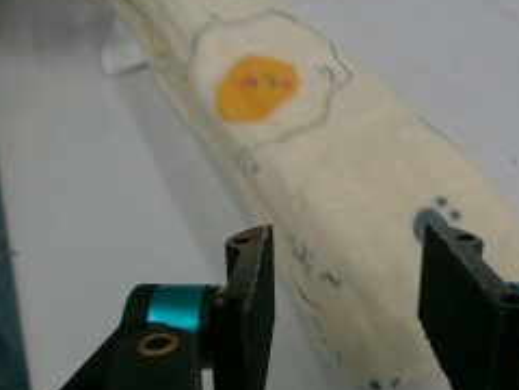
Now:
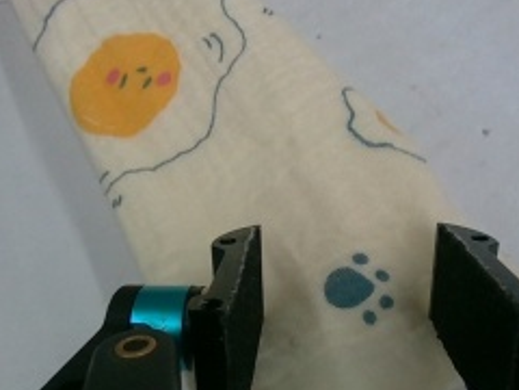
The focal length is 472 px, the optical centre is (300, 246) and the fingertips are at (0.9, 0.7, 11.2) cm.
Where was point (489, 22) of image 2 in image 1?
[516, 82]
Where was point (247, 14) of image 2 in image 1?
[351, 63]
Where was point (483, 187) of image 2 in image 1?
[512, 199]
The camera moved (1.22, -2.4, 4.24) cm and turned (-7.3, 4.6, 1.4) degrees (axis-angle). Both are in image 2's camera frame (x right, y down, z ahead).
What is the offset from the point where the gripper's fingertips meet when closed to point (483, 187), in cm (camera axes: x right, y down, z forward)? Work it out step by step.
Match in image 1: (512, 199)
Lens distortion: small
Corrected for the turn = (512, 199) rotated by (7.3, -4.6, -1.4) degrees = (470, 135)
Shift in y = 135 - 187 = -52 px
Pixels from centre = 135 - 246 = -111 px
Depth = (focal length · move down - pixels from centre · move ahead) / shift = (472 · (-2.4) - (-111) · 4.24) / (-52) = (-1132.8 - (-470.64)) / (-52) = -662.16 / (-52) = 12.7 cm
Right of the camera = (x - centre x) · depth / focal length = (483 - 300) · 12.7 / 472 = 4.9 cm
Down from the camera = (y - centre y) · depth / focal length = (187 - 246) · 12.7 / 472 = -1.6 cm
From the fingertips = (right, down, depth) - fingertips = (4.9, -1.6, 12.7) - (0.9, 0.7, 11.2) = (4.0, -2.3, 1.5) cm
Would closing now pinch that exact spot? no
